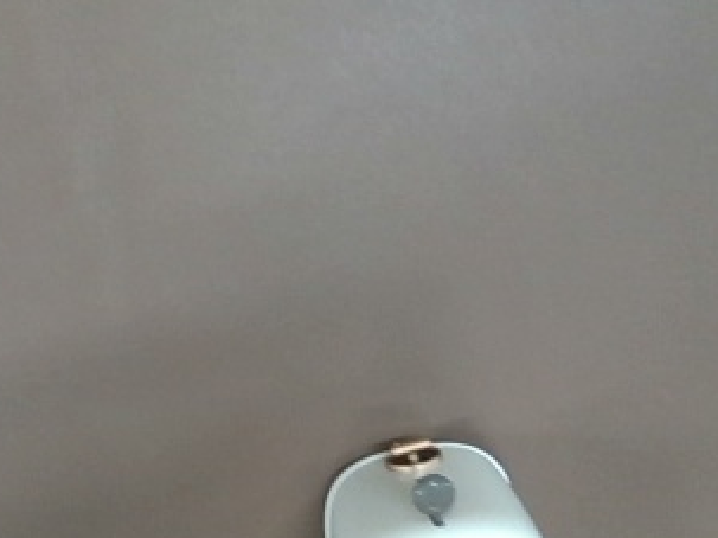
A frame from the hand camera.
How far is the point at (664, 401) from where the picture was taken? 67cm.
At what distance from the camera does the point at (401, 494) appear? 58cm.
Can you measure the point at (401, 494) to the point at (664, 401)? 22cm.
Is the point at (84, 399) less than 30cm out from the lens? No.
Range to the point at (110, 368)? 65cm.
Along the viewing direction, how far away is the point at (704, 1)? 63cm.
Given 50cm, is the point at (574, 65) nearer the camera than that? No.
